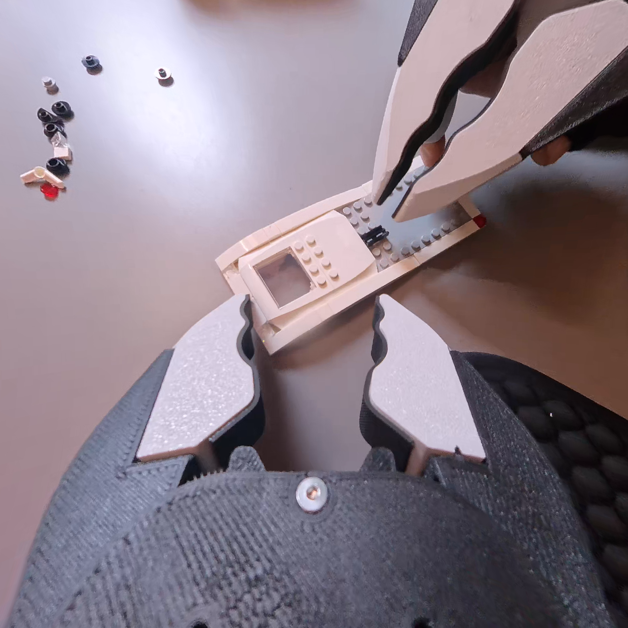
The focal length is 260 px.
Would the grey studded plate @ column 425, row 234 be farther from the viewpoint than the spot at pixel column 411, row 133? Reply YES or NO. YES
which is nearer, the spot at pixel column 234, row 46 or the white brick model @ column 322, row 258 the white brick model @ column 322, row 258
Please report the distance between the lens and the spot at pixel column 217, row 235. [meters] about 0.162 meters
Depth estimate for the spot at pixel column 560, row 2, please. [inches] about 3.5 inches
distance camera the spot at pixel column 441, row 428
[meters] about 0.066 meters
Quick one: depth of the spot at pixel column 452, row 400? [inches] about 2.9 inches
